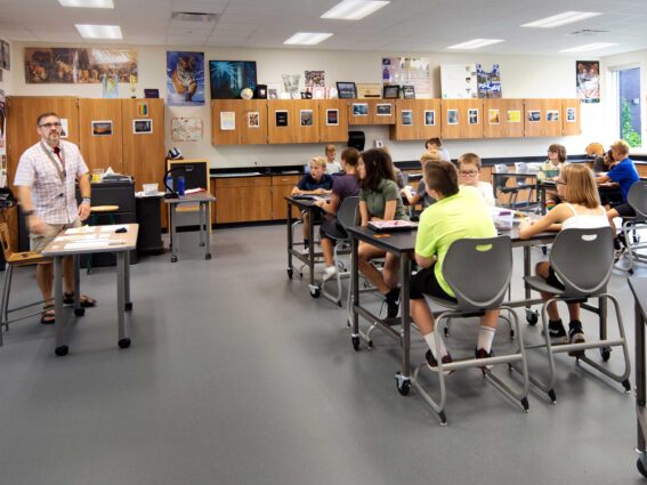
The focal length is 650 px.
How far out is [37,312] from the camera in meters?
5.78

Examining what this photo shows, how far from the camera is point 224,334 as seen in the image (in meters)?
4.90

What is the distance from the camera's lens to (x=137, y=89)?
1075 cm

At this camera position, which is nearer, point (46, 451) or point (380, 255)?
point (46, 451)

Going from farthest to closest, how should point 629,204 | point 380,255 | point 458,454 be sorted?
point 629,204, point 380,255, point 458,454

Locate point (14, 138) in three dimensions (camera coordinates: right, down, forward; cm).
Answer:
(-429, -146, 963)

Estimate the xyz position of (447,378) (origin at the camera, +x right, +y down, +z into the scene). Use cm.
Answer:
(74, 80, 385)

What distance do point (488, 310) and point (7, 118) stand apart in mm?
8250

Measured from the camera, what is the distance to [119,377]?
415cm

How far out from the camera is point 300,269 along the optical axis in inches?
272

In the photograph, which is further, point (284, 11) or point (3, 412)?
point (284, 11)

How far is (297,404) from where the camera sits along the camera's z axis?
11.7 ft

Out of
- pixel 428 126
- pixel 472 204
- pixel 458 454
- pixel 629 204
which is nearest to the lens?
pixel 458 454

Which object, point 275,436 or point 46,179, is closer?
point 275,436

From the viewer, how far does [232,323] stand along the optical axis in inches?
205

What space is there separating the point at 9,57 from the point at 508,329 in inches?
330

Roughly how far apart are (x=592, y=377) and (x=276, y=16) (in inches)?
247

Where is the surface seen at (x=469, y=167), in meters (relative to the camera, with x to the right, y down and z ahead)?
(1.19, -0.61, 5.19)

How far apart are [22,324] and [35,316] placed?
22 centimetres

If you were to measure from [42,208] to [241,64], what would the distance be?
6449 millimetres

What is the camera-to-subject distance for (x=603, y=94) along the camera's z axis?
12.8 metres

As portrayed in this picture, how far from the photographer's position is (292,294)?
19.9ft

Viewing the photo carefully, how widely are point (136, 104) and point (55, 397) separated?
7.23m
